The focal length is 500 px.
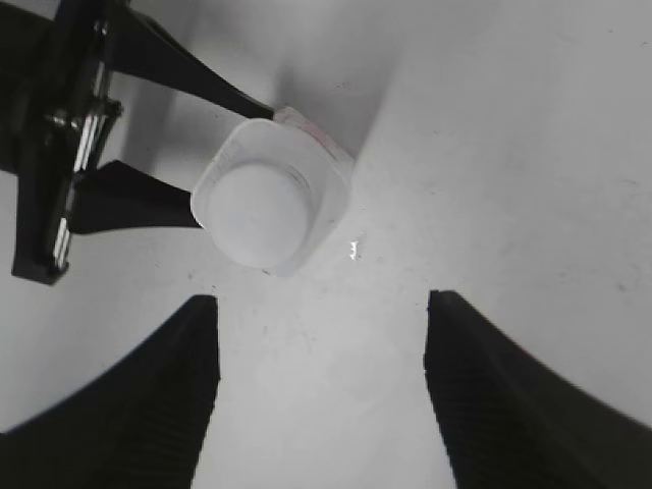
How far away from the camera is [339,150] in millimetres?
300

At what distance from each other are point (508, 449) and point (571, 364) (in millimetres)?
270

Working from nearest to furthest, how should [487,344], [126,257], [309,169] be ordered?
[487,344]
[309,169]
[126,257]

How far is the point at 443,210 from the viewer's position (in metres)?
0.301

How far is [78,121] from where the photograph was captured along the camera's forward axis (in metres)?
0.197

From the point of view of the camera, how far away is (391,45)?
11.29 inches

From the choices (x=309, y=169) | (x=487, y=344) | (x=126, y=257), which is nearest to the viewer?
(x=487, y=344)

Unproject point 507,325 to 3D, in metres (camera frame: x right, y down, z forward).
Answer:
(0.110, 0.061, 0.309)

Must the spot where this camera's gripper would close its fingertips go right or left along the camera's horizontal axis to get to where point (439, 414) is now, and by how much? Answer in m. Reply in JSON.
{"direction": "right", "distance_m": 0.026}

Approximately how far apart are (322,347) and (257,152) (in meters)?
0.167

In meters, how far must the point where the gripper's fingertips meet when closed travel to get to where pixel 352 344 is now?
0.206

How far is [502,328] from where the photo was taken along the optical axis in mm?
310

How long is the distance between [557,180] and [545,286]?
64 millimetres

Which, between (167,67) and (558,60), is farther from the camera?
(558,60)

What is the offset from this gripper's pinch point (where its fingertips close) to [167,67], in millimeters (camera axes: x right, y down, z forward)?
(-64, -90, 83)

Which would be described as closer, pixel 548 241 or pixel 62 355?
pixel 548 241

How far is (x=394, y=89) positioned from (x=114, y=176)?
6.32 inches

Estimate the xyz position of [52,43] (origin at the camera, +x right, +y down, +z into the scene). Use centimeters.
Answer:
(-10.4, -6.9, 18.9)

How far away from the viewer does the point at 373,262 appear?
1.017ft

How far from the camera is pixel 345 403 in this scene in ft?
1.077

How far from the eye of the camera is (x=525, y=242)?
29.9cm

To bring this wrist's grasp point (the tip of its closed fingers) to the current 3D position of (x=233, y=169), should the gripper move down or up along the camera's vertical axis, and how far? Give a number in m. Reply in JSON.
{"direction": "up", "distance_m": 0.046}

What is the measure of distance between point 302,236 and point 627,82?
0.217m

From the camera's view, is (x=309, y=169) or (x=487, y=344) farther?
(x=309, y=169)

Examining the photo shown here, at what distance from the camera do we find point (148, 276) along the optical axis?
326 mm

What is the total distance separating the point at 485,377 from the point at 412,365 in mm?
245

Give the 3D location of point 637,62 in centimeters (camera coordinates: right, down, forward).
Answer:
(16.9, -9.0, 27.6)
